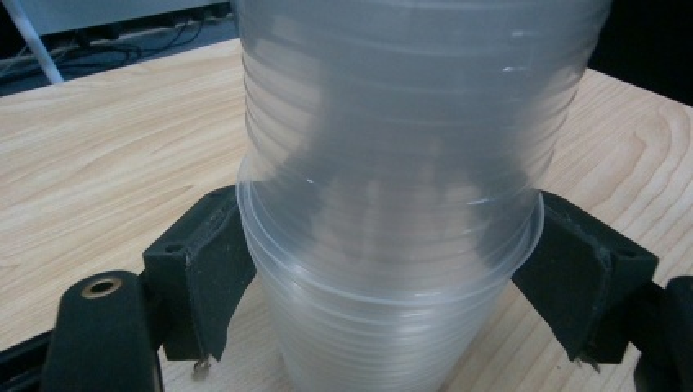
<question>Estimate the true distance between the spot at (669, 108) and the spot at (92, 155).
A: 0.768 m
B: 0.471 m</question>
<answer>B</answer>
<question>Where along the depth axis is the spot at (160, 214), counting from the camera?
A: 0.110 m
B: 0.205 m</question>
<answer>B</answer>
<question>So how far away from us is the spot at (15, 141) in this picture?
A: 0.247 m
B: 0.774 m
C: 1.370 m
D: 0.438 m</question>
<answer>A</answer>
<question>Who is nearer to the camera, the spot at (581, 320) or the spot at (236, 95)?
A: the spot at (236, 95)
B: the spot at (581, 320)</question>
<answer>B</answer>
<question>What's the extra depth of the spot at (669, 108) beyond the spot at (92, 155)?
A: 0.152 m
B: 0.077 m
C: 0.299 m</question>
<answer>B</answer>
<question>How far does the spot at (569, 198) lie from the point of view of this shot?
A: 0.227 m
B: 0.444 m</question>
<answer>A</answer>
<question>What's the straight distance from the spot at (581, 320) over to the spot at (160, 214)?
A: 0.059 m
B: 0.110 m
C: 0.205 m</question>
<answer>C</answer>
